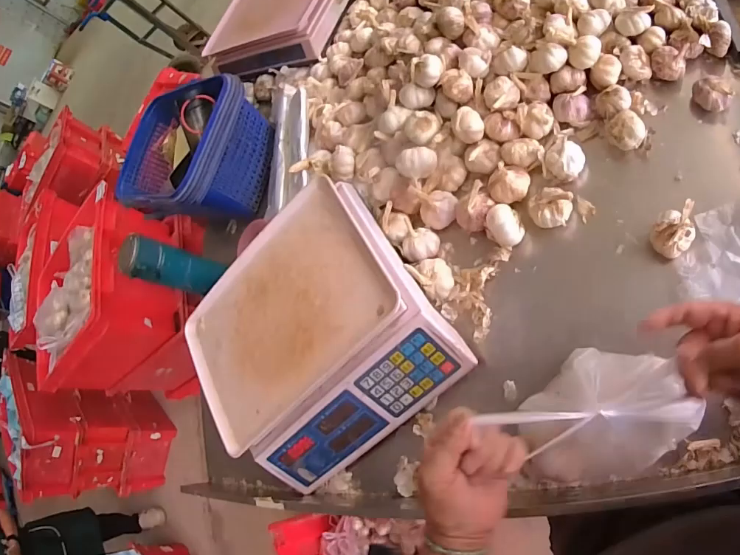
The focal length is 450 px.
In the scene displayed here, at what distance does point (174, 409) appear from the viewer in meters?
2.14

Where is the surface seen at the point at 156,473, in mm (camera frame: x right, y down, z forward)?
(-1137, 915, 1938)

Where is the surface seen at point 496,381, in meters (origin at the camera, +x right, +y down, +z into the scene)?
(0.153, 0.128, 0.529)

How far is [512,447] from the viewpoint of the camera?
334 millimetres

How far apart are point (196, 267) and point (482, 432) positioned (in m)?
0.56

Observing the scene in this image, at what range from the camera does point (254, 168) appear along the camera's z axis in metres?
0.78

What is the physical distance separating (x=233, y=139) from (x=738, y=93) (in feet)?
2.54

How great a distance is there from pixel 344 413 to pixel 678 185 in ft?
1.66

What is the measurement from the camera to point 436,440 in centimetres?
33.4

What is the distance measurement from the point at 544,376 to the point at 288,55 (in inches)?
28.88

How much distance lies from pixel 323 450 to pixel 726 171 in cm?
64.0

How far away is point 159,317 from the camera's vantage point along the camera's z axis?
3.851 ft

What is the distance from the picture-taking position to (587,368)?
35.6cm

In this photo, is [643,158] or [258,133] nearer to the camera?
[643,158]

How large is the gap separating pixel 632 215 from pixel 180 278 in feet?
2.16

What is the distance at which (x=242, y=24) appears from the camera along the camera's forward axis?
2.712 ft

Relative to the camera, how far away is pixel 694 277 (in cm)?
41.3

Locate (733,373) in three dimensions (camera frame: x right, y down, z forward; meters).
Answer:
(0.255, 0.068, 0.240)

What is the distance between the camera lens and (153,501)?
6.357ft
